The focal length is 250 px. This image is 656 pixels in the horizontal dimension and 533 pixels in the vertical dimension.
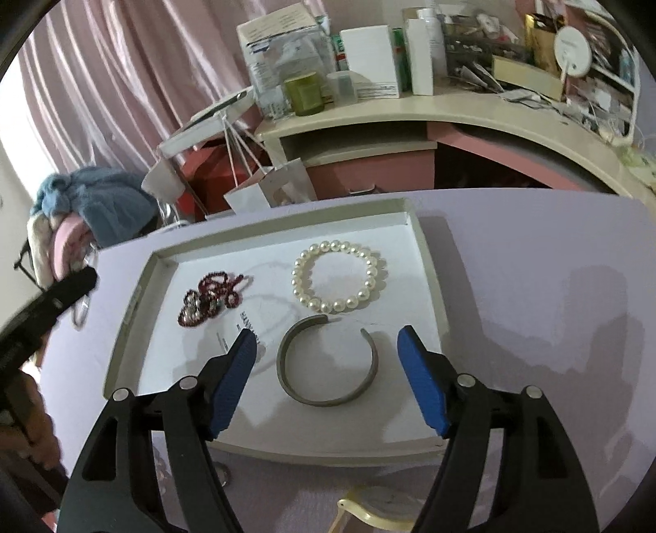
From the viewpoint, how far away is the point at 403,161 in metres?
0.547

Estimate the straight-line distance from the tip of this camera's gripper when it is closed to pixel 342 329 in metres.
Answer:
0.048

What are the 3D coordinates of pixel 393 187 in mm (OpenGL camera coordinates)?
(168, 203, -608)

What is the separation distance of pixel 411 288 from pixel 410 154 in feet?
1.533

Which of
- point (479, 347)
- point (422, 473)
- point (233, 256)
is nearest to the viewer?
point (422, 473)

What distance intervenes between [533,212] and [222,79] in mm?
920

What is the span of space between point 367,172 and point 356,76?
24.3cm

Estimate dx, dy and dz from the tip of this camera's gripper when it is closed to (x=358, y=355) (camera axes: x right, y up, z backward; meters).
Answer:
(0.019, -0.023, -0.032)

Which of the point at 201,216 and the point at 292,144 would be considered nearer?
the point at 292,144

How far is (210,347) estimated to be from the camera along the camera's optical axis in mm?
193

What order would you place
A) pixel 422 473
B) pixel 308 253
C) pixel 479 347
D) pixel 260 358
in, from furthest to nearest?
pixel 308 253 → pixel 260 358 → pixel 479 347 → pixel 422 473

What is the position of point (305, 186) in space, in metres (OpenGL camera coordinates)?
(-0.051, 0.188, -0.573)

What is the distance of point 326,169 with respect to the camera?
574 millimetres

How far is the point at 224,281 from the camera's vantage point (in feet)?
0.749

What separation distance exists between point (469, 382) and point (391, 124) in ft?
2.088

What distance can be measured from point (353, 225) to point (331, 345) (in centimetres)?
10.8

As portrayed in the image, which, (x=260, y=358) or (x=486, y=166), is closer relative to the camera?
(x=260, y=358)

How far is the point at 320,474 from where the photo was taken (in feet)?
0.384

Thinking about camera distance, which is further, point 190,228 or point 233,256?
point 190,228

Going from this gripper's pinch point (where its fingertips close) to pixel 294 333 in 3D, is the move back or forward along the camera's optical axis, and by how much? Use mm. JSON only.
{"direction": "forward", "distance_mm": 50}

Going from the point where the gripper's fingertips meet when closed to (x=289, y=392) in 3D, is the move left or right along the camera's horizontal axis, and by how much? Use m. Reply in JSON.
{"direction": "left", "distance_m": 0.026}

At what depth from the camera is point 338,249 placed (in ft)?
0.711

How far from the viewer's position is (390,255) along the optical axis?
20.2 cm

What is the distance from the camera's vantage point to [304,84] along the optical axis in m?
0.441

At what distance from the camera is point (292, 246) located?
236 millimetres

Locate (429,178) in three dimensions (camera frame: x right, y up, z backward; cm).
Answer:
(25.8, 22.4, -57.9)

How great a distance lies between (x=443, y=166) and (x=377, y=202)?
46.8 cm
